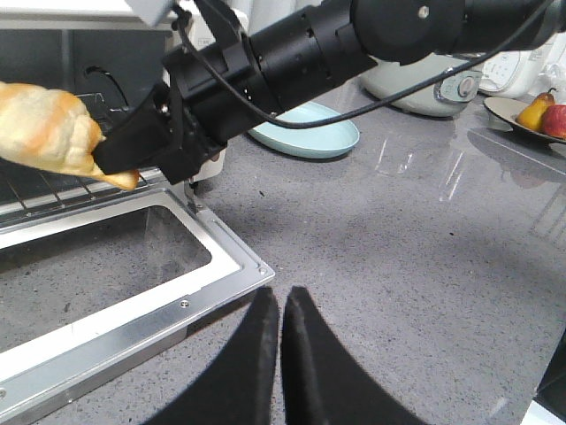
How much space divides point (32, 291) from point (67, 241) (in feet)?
0.211

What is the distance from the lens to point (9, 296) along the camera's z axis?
0.337 meters

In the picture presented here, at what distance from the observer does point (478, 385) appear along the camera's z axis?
359 mm

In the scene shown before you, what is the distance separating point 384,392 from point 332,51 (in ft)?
0.754

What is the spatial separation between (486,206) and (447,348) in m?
0.301

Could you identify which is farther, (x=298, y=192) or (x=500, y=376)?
(x=298, y=192)

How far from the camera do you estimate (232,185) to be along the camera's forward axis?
21.09 inches

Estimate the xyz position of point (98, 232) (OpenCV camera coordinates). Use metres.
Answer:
(-0.174, 0.035, 0.413)

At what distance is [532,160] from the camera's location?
0.803 m

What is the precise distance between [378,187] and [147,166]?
0.381 metres

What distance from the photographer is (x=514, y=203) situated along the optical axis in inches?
25.52

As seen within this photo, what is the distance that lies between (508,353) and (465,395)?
7.6cm

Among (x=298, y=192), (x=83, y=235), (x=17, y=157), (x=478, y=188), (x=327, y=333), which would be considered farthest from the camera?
(x=478, y=188)

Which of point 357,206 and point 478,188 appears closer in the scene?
point 357,206

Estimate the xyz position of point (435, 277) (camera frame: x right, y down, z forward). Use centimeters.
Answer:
(16.2, 8.8, 46.6)

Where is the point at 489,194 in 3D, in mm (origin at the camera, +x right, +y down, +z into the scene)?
(308, -1, 657)

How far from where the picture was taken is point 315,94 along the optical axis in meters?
0.289

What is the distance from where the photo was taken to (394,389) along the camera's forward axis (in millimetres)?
340

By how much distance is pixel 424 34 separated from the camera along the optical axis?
24.9 cm

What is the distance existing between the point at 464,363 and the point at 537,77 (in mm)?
1060

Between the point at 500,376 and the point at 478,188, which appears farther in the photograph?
the point at 478,188

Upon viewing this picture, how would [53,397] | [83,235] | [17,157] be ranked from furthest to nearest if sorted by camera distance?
[83,235] > [17,157] > [53,397]

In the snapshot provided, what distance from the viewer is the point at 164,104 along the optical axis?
0.283m
